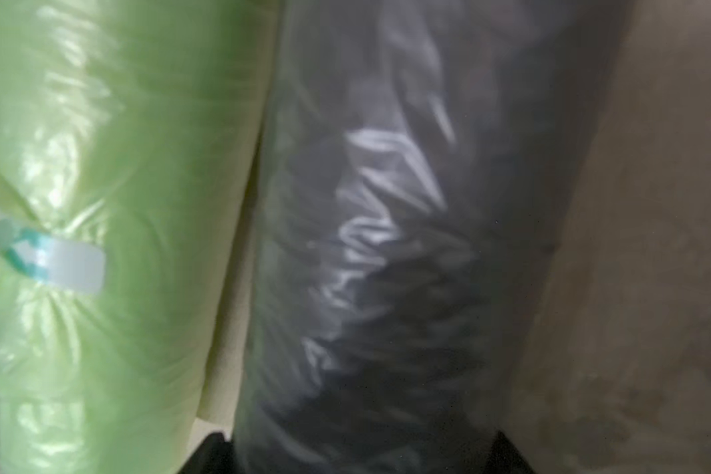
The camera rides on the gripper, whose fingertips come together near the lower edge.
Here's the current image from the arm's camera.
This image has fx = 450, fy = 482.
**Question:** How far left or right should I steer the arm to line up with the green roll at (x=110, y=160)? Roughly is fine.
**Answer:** left 41 mm

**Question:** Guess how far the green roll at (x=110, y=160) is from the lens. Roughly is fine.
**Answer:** about 74 mm

